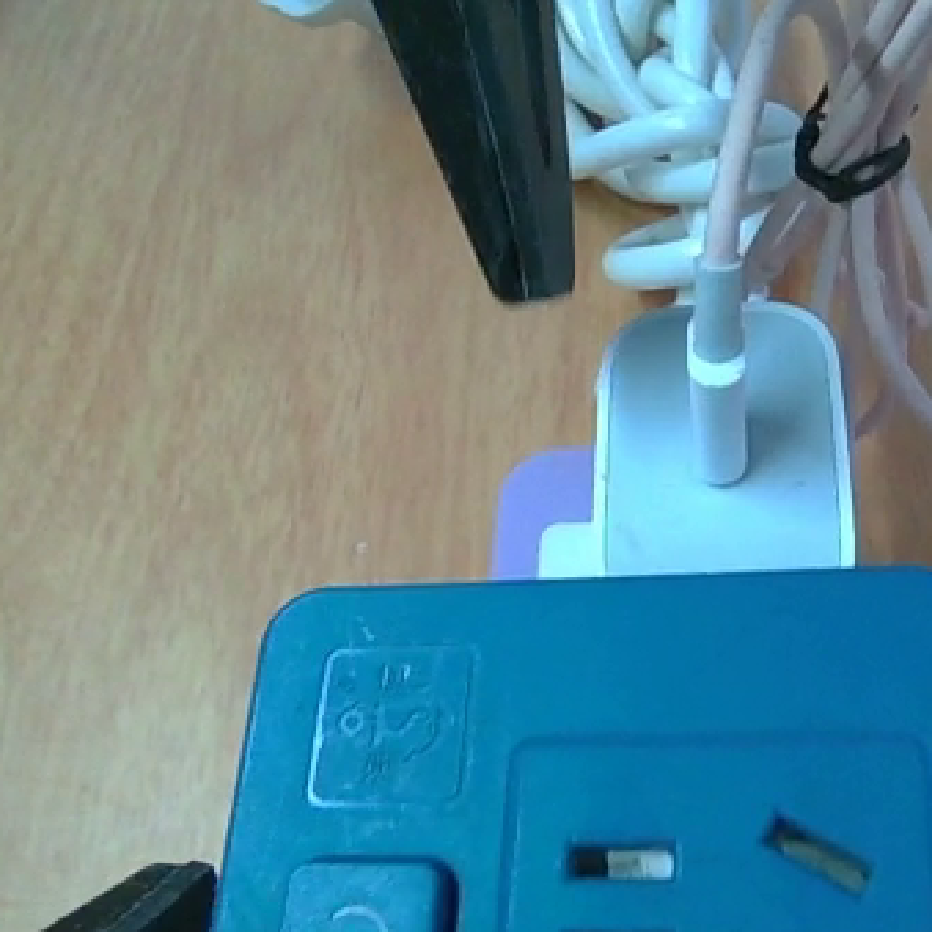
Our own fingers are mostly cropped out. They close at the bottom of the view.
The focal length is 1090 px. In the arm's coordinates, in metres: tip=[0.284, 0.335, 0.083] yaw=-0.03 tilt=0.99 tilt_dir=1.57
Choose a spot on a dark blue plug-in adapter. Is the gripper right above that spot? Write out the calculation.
Dark blue plug-in adapter: at (614, 892)
Where the gripper would land: (639, 925)
Gap right in the image ≈ -0.001 m
Gap up in the image ≈ -0.002 m
Image right, in the arm's axes = (cos(yaw), sin(yaw)) = (cos(-0.03), sin(-0.03)) = (1.000, -0.030)
Image up, in the arm's axes = (-sin(yaw), cos(yaw)) = (0.030, 1.000)
Move = gap right · image right + gap up · image up = -0.001 · (1.000, -0.030) + (-0.002) · (0.030, 1.000) = (-0.001, -0.002) m
New position = tip + move = (0.284, 0.335) + (-0.001, -0.002) = (0.283, 0.333) m
Length of the move = √((-0.001)² + (-0.002)²) = 0.002 m
Lined up (within 0.02 m)? 0.002 < 0.02, so yes
